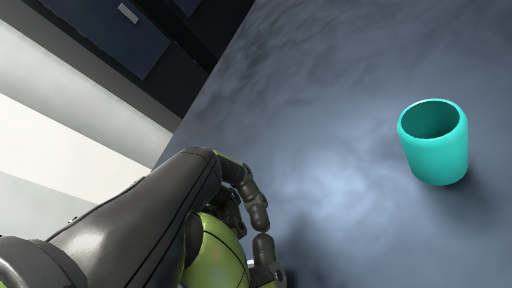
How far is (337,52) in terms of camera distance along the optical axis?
0.291 metres

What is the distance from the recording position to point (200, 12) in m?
1.601

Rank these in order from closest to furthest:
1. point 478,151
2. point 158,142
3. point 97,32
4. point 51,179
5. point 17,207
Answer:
point 478,151 < point 97,32 < point 51,179 < point 17,207 < point 158,142

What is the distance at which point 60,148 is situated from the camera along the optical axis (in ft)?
4.200

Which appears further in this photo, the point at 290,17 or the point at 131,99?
the point at 131,99

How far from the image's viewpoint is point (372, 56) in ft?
0.825

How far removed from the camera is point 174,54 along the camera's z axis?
1484 millimetres

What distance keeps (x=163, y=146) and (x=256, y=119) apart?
1.855 m

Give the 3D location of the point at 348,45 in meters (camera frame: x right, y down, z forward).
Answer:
(0.116, -0.124, 0.286)

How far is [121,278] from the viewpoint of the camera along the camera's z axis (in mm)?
62

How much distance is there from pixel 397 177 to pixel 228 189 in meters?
0.130

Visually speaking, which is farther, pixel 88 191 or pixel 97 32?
pixel 88 191

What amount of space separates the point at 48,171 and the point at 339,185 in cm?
161.2

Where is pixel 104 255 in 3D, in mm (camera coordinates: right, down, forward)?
(-42, 31, 63)

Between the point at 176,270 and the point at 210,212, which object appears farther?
the point at 210,212

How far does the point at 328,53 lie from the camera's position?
301 mm

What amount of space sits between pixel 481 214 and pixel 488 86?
9.8cm

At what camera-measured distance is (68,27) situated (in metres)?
1.103

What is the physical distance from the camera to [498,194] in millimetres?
134

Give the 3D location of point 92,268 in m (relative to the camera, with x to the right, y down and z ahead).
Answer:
(-0.043, 0.033, 0.060)

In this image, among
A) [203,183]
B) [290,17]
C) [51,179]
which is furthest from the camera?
[51,179]

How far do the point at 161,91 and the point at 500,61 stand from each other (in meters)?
1.512

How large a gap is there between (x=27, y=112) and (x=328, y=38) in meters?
1.552
